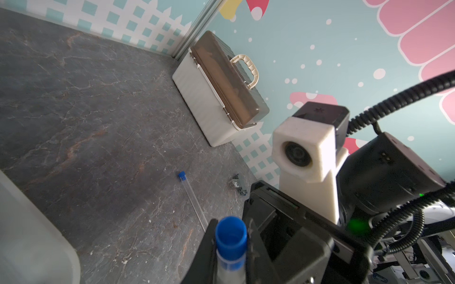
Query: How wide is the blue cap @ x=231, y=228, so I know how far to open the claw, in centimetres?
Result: Close to 1.5 centimetres.
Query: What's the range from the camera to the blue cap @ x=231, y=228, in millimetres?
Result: The blue cap @ x=231, y=228 sits about 77 millimetres away.
